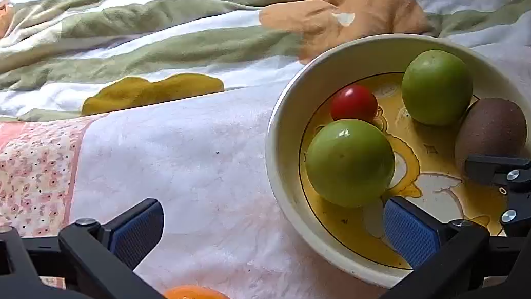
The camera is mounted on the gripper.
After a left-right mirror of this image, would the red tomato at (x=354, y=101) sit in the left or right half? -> Left
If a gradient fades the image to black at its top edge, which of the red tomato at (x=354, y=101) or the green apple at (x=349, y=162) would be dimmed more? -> The red tomato
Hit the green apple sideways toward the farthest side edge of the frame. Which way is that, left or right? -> Left
